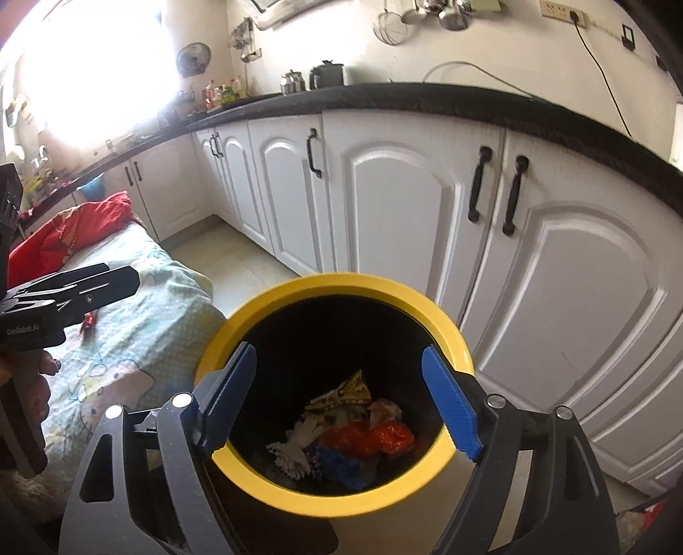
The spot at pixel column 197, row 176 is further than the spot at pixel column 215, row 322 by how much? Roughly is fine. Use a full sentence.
The additional distance from the camera to the spot at pixel column 197, row 176, beyond the spot at pixel column 215, row 322, is 111 centimetres.
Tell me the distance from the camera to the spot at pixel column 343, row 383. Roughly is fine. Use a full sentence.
From where the picture was taken, the spot at pixel column 343, row 383 is about 41 centimetres away.
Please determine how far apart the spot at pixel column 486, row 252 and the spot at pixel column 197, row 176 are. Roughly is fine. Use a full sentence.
The distance of the spot at pixel column 486, row 252 from the spot at pixel column 197, row 176 is about 160 centimetres.
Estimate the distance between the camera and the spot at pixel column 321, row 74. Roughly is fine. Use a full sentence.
The depth of the spot at pixel column 321, row 74 is 86 centimetres.
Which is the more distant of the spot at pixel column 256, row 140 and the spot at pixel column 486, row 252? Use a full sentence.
For the spot at pixel column 256, row 140 versus the spot at pixel column 486, row 252, the deeper object is the spot at pixel column 256, row 140.
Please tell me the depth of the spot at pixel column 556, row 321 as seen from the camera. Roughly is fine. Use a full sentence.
The spot at pixel column 556, row 321 has a depth from the camera of 32 centimetres.
